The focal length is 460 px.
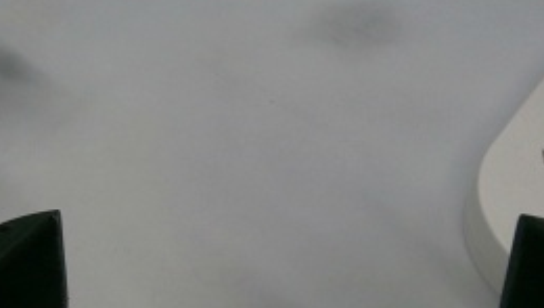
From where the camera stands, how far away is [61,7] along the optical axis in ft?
1.322

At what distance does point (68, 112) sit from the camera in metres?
0.311

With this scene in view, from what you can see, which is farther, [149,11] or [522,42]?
[149,11]

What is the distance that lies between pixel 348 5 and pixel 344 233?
7.23 inches

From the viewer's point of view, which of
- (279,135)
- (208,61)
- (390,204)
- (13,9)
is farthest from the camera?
(13,9)

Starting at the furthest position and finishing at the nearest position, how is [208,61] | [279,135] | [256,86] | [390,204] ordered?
[208,61] → [256,86] → [279,135] → [390,204]

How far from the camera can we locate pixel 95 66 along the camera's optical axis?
0.340 metres

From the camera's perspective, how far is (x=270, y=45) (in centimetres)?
32.1

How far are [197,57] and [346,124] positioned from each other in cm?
12.4

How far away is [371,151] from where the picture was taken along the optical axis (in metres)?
0.250

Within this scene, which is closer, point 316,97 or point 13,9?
point 316,97

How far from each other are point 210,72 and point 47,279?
0.247 m

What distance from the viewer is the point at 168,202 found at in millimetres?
249

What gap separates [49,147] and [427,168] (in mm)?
233

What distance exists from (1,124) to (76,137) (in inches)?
2.72

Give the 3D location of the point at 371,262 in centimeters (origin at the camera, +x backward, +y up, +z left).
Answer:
(-21.0, -5.0, -4.5)

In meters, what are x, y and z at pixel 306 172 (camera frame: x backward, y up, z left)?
(-0.247, -0.010, -0.018)

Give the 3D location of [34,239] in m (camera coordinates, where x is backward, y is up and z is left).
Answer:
(-0.077, -0.015, 0.042)

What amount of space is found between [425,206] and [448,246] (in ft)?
0.075

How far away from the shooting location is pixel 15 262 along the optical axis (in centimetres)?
7.1

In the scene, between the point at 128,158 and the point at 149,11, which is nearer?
the point at 128,158

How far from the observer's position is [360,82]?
0.932ft

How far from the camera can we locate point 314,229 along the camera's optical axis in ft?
0.738
